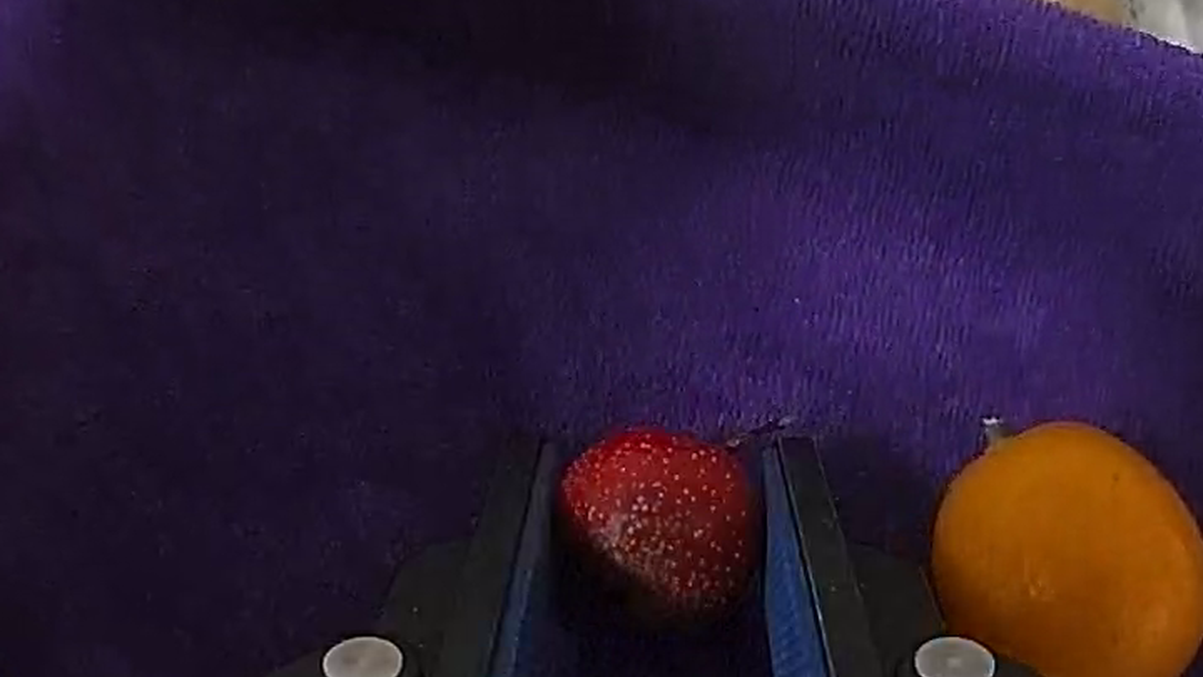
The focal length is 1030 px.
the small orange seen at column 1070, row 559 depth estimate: 9.9 centimeters
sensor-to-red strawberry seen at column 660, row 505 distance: 10.7 centimeters
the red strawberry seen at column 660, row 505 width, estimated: 2.3 centimeters
